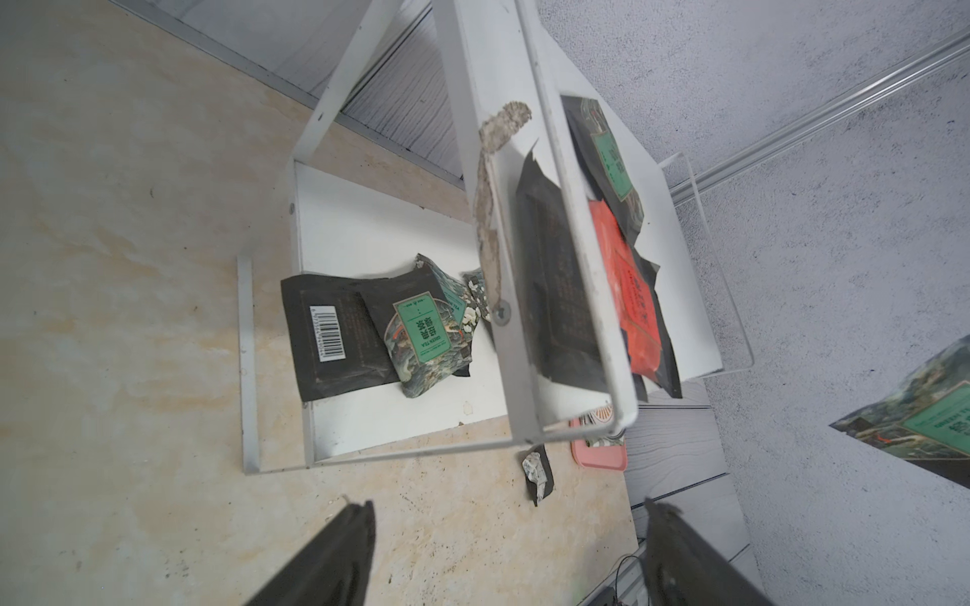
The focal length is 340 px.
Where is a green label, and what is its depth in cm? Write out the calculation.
Position in the image: (419, 314)
Edges: (411, 297), (437, 356)
Size in the image = sqrt((437 - 411)^2 + (356 - 297)^2) = 64 px
Real size: about 4.9 cm
Distance = focal length * real size / size in the image = 340 * 4.9 / 64 = 26.0 cm
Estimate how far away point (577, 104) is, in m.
0.179
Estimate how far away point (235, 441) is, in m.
0.304
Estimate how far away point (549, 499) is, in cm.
58.0
